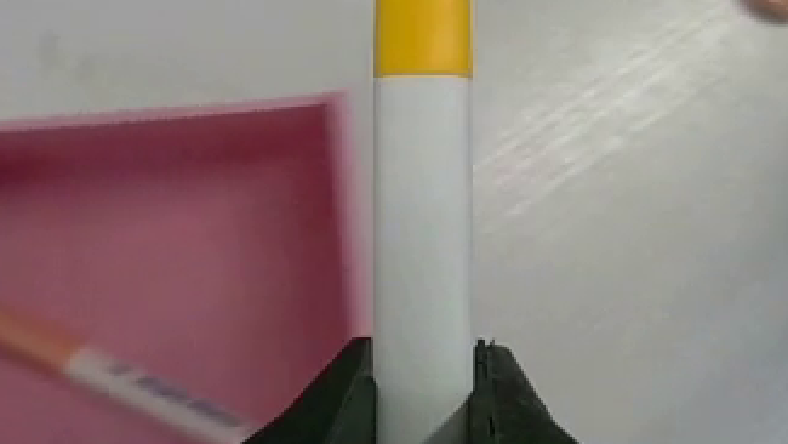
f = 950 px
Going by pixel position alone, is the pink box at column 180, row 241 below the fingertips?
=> no
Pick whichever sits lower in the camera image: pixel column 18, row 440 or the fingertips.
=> pixel column 18, row 440
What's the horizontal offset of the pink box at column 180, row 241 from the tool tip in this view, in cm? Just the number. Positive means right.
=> -7.9
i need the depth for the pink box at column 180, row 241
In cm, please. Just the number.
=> 28.8
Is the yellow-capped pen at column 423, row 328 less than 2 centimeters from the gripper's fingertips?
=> no
